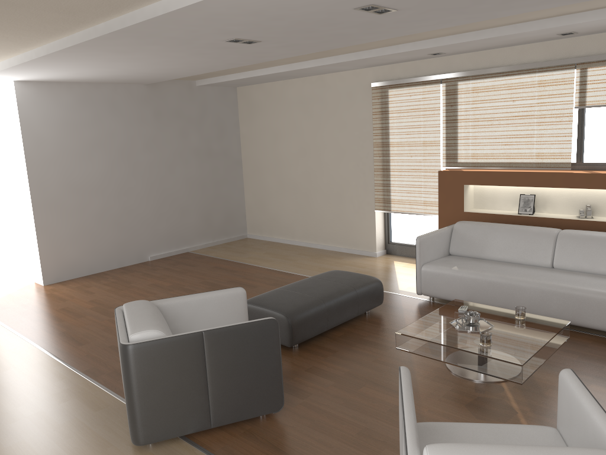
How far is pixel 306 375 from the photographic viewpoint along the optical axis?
3.83 metres

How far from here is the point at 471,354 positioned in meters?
3.38

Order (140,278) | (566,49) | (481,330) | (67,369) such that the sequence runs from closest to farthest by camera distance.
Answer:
(481,330), (67,369), (566,49), (140,278)

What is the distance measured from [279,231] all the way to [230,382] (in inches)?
214

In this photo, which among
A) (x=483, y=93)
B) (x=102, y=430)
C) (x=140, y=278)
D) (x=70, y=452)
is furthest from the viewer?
(x=140, y=278)

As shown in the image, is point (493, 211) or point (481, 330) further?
point (493, 211)

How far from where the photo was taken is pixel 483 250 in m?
5.35

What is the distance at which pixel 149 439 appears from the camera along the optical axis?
2970 millimetres

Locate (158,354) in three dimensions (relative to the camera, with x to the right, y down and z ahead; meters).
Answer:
(-0.80, 0.70, 2.91)

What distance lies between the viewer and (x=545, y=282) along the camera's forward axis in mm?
4458

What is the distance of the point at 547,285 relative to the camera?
442cm

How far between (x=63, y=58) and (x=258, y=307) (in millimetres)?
2883

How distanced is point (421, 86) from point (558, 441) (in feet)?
15.8

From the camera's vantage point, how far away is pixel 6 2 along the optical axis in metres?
3.11

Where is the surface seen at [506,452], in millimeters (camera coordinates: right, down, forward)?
(652, 720, 1677)

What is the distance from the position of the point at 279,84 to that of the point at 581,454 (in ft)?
23.0

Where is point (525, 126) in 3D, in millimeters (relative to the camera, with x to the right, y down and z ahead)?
(2350, -1067, 5550)

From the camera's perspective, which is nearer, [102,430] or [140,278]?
[102,430]

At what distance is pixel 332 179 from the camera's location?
296 inches

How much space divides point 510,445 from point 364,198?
5565mm

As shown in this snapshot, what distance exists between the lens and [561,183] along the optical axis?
17.5 ft

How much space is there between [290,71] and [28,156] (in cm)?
341

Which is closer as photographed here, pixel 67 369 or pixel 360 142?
pixel 67 369
